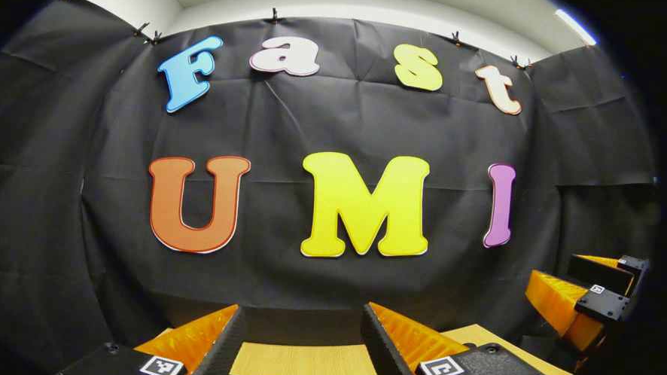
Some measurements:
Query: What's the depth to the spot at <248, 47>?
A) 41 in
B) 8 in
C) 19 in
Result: C
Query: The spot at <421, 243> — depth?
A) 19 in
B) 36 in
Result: A
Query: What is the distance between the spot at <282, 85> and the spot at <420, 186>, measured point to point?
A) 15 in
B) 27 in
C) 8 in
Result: A
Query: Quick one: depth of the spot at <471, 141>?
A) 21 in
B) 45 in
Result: A
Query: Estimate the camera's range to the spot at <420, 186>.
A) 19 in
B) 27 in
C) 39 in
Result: A
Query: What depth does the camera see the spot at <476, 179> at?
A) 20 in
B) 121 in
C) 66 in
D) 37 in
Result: A
